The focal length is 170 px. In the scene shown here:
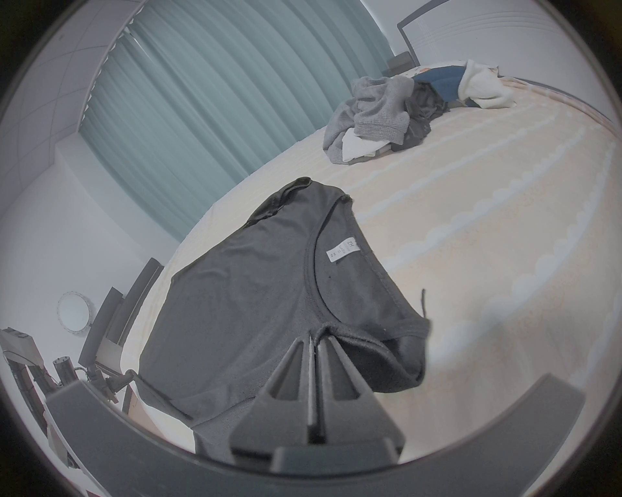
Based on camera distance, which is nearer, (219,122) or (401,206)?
(401,206)

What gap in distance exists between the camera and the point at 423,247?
0.127 metres

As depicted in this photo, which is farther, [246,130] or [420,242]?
[246,130]

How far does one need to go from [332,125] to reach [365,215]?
1.005ft

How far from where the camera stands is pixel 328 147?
1.291ft

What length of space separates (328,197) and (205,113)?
1.681 meters

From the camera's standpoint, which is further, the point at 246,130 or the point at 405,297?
the point at 246,130

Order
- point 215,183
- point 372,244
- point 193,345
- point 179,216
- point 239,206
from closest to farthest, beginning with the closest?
1. point 372,244
2. point 193,345
3. point 239,206
4. point 215,183
5. point 179,216

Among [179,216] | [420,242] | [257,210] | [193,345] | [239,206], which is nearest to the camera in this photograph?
[420,242]

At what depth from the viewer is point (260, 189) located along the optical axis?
601 millimetres

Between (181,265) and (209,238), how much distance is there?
195 mm

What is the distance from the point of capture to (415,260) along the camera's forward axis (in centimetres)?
12.5

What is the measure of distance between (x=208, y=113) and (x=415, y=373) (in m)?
1.874

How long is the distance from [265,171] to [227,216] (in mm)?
406

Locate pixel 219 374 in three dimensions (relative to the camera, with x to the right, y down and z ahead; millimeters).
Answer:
(-101, 141, 146)

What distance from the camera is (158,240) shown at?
1871mm

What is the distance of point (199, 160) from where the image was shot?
1374 millimetres

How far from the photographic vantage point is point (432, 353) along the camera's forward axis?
78 millimetres

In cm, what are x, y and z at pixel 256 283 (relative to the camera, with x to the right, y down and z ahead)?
(-7.3, 4.7, 22.1)

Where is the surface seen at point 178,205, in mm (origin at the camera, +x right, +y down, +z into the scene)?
(-1664, -539, 1738)

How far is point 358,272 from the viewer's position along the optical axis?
14.7 cm

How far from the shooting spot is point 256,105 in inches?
42.71

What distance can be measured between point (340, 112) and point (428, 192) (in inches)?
12.41
